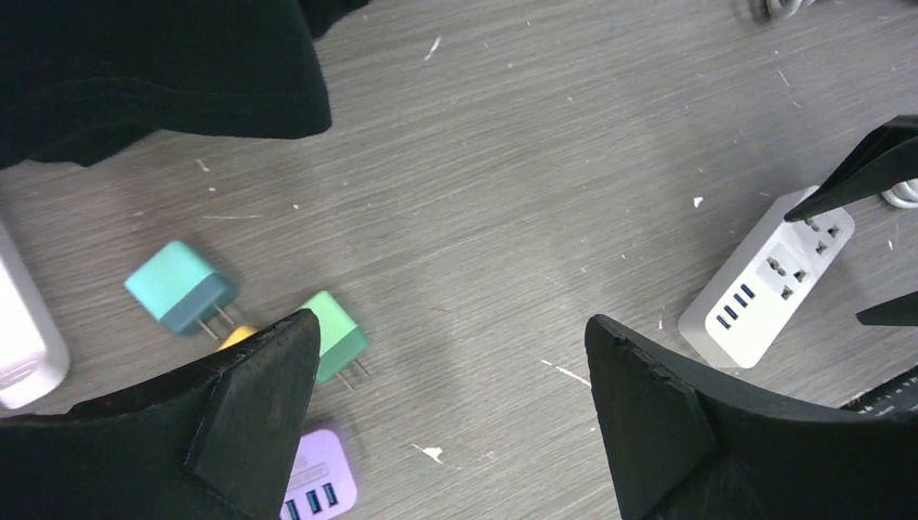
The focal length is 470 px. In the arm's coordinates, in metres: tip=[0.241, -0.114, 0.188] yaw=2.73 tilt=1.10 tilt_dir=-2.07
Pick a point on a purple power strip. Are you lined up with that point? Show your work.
Purple power strip: pixel (319, 497)
Going straight down, the gripper lands at: (411, 344)
Gap right in the image ~ -0.052 m
Gap up in the image ~ -0.087 m
Image right, in the arm's axes = (cos(yaw), sin(yaw)) = (cos(2.73), sin(2.73)) = (-0.916, 0.400)
Image up, in the arm's axes = (-sin(yaw), cos(yaw)) = (-0.400, -0.916)
Move = gap right * image right + gap up * image up = -0.052 * (-0.916, 0.400) + (-0.087) * (-0.400, -0.916) = (0.082, 0.059) m
Target = tip + move = (0.241, -0.114) + (0.082, 0.059) = (0.323, -0.055) m
Length of the move = sqrt(0.082**2 + 0.059**2) = 0.101 m
Lined up (within 0.02 m)? 0.101 >= 0.02, so no
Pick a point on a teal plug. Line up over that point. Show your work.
Teal plug: pixel (183, 291)
Going straight down, the gripper lands at: (411, 344)
Gap right in the image ~ -0.136 m
Gap up in the image ~ 0.028 m
Image right, in the arm's axes = (cos(yaw), sin(yaw)) = (cos(2.73), sin(2.73)) = (-0.916, 0.400)
Image up, in the arm's axes = (-sin(yaw), cos(yaw)) = (-0.400, -0.916)
Move = gap right * image right + gap up * image up = -0.136 * (-0.916, 0.400) + 0.028 * (-0.400, -0.916) = (0.113, -0.080) m
Target = tip + move = (0.241, -0.114) + (0.113, -0.080) = (0.354, -0.194) m
Length of the move = sqrt(0.113**2 + (-0.080)**2) = 0.138 m
Lined up already (within 0.02 m)? 0.138 >= 0.02, so no
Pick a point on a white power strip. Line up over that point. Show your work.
White power strip: pixel (737, 314)
Going straight down, the gripper lands at: (411, 344)
Gap right in the image ~ 0.227 m
Gap up in the image ~ 0.022 m
Image right, in the arm's axes = (cos(yaw), sin(yaw)) = (cos(2.73), sin(2.73)) = (-0.916, 0.400)
Image up, in the arm's axes = (-sin(yaw), cos(yaw)) = (-0.400, -0.916)
Move = gap right * image right + gap up * image up = 0.227 * (-0.916, 0.400) + 0.022 * (-0.400, -0.916) = (-0.217, 0.071) m
Target = tip + move = (0.241, -0.114) + (-0.217, 0.071) = (0.024, -0.043) m
Length of the move = sqrt((-0.217)**2 + 0.071**2) = 0.228 m
Lined up already (within 0.02 m)? 0.228 >= 0.02, so no
